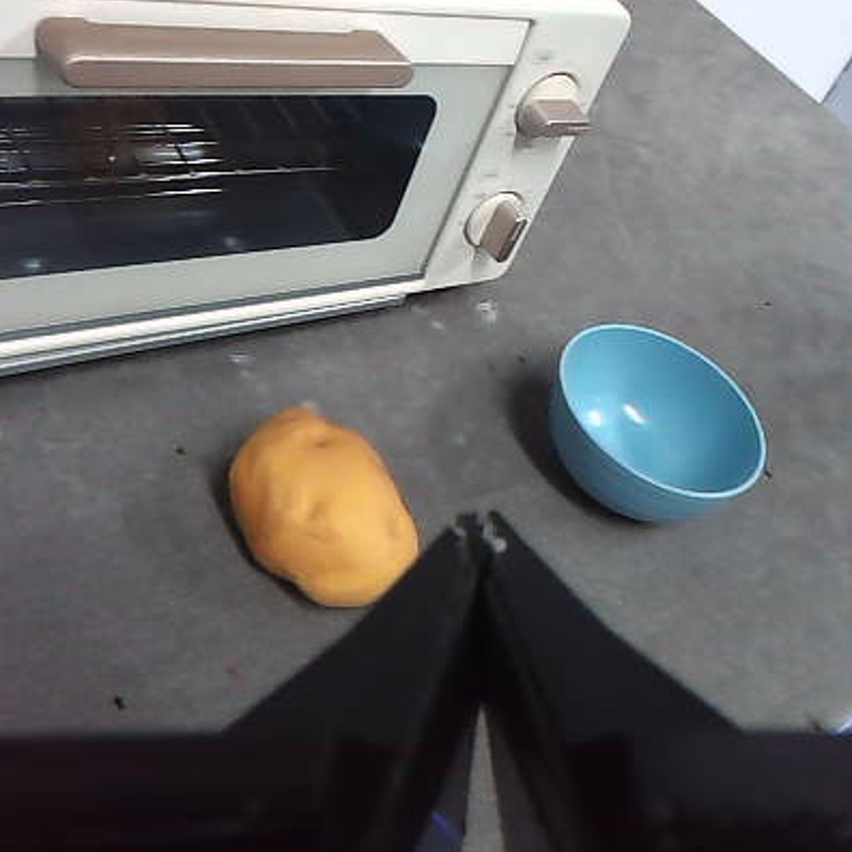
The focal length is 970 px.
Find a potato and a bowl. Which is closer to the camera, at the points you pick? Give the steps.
Potato: at (323, 504), depth ≈ 39.6 cm
Bowl: at (657, 422), depth ≈ 56.0 cm
Comparison: 39.6 < 56.0
Closer: potato
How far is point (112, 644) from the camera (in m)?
0.38
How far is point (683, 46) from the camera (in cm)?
104.3
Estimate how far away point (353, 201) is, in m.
0.47
